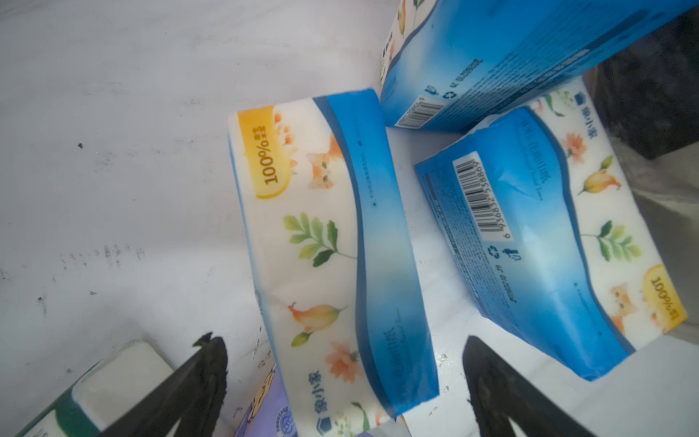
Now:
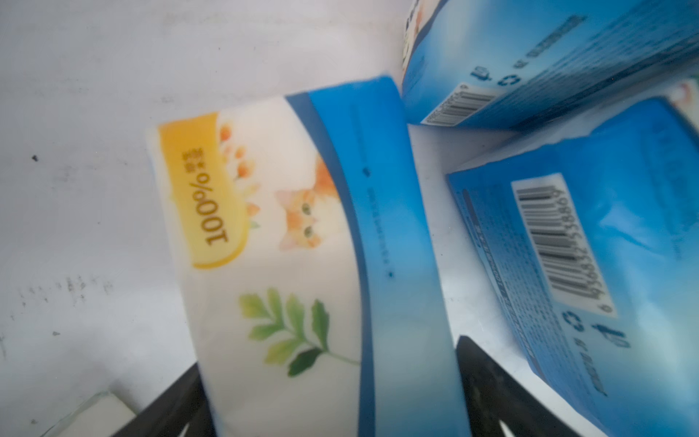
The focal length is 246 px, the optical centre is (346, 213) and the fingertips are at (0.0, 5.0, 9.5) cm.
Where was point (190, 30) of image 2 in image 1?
[214, 48]
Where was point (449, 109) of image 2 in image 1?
[413, 114]
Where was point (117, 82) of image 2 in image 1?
[153, 86]
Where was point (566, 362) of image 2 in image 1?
[494, 288]
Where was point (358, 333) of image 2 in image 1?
[355, 240]
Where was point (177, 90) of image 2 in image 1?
[203, 94]
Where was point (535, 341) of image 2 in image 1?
[477, 281]
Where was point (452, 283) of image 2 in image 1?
[420, 248]
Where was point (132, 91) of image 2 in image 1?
[165, 93]
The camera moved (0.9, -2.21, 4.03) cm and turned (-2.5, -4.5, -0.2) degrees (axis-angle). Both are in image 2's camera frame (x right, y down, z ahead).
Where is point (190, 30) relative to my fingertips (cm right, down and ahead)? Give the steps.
Match in image 1: (214, 48)
Lens distortion: small
With the camera's turn undone = (214, 48) rotated by (2.5, 4.5, 0.2) degrees = (235, 38)
Disparity in x = 235 - 190 = 45 px
Pixels from centre = 235 - 346 = -111 px
Depth = (focal length × move right - pixels from centre × move ahead) / disparity = (246 × 0.9 - (-111) × 4.03) / 45 = (221.4 - (-447.33)) / 45 = 668.73 / 45 = 14.9 cm
Right of the camera ≈ -9.5 cm
Down from the camera ≈ -10.4 cm
From the fingertips = (right, down, depth) - fingertips = (-9.5, -10.4, 14.9) - (0.0, 5.0, 9.5) = (-9.5, -15.4, 5.4) cm
Is that point where the fingertips would close? no
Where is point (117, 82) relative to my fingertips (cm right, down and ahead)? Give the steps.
Match in image 1: (153, 86)
Lens distortion: small
With the camera's turn undone = (153, 86) rotated by (2.5, 4.5, 0.2) degrees = (179, 79)
Disparity in x = 179 - 117 = 62 px
Pixels from centre = 179 - 346 = -167 px
Depth = (focal length × move right - pixels from centre × move ahead) / disparity = (246 × 0.9 - (-167) × 4.03) / 62 = (221.4 - (-673.01)) / 62 = 894.41 / 62 = 14.4 cm
Right of the camera ≈ -13.4 cm
Down from the camera ≈ -7.2 cm
From the fingertips = (right, down, depth) - fingertips = (-13.4, -7.2, 14.4) - (0.0, 5.0, 9.5) = (-13.4, -12.2, 4.9) cm
Is that point where the fingertips would close? no
